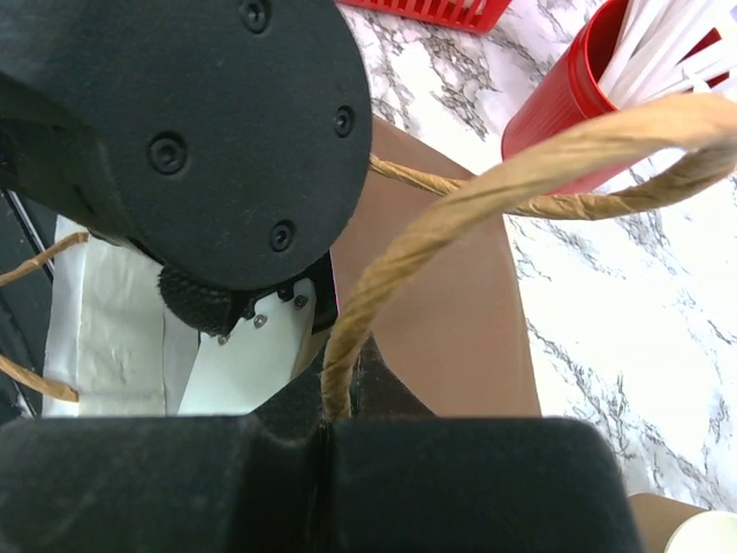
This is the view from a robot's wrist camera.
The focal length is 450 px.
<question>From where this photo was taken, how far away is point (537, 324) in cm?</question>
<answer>approx. 42 centimetres</answer>
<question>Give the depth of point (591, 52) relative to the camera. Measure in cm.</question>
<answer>approx. 34 centimetres</answer>
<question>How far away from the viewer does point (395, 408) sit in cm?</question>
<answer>approx. 8 centimetres</answer>
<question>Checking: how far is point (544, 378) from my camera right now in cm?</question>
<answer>approx. 42 centimetres</answer>
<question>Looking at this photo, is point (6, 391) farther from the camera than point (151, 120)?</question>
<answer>yes</answer>
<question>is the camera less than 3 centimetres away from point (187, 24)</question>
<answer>no</answer>
